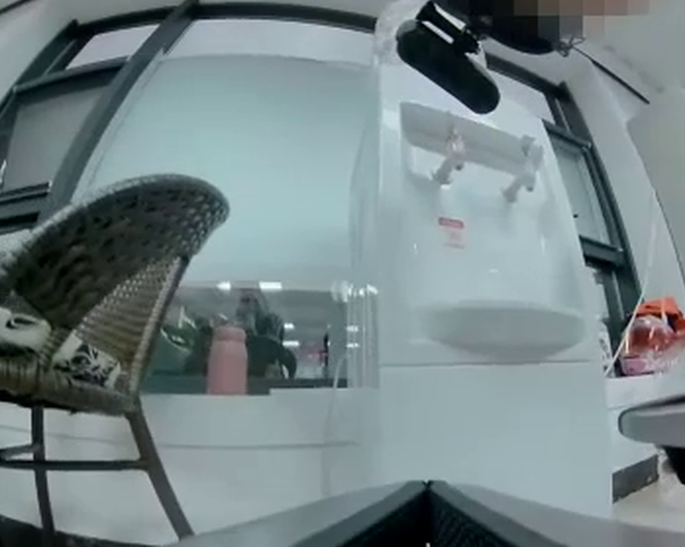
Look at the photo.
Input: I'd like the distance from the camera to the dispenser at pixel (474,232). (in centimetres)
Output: 34.8 cm
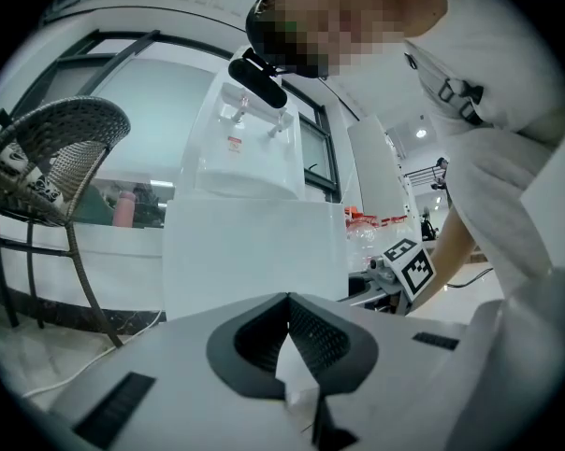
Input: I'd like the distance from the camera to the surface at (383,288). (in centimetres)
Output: 17.6 cm
